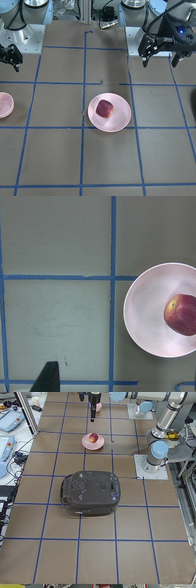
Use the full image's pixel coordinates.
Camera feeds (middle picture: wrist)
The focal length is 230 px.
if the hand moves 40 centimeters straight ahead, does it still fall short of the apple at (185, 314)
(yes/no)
no

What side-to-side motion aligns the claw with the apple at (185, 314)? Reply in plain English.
Looks like 12.0 centimeters right.

